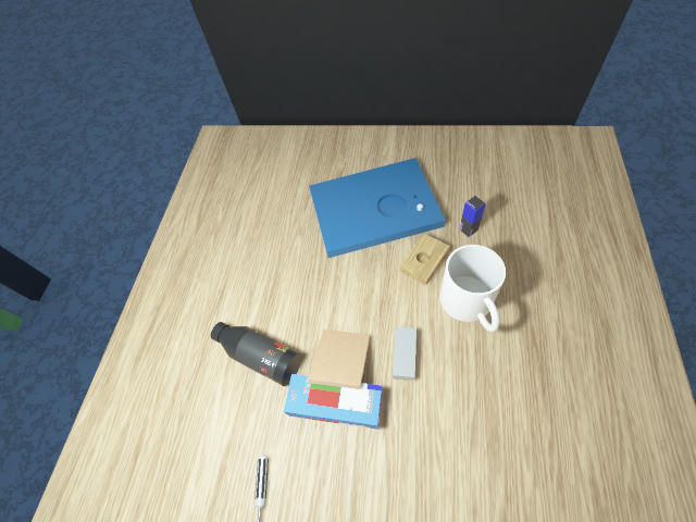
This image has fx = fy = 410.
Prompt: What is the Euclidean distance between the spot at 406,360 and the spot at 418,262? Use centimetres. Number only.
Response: 16.3

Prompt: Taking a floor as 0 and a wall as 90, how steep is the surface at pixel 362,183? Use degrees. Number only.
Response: 0

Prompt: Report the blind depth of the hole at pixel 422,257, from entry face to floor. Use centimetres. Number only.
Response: 1.2

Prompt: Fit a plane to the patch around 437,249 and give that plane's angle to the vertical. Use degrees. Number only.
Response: 89

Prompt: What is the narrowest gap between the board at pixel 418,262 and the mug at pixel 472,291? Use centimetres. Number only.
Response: 2.3

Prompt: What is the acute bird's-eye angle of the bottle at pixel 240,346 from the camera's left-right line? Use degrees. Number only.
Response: 28

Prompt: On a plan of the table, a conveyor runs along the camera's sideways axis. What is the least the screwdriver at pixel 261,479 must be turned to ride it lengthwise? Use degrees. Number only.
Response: 88

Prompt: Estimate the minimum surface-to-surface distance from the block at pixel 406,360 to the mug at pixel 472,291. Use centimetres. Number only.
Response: 5.8

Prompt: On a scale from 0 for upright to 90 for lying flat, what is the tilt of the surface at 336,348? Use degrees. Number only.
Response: 67

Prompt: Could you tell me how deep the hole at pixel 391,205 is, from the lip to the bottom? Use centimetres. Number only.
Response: 0.8

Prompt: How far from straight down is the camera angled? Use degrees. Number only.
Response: 31

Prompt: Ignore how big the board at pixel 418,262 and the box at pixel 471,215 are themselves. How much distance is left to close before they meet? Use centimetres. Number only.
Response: 4.4

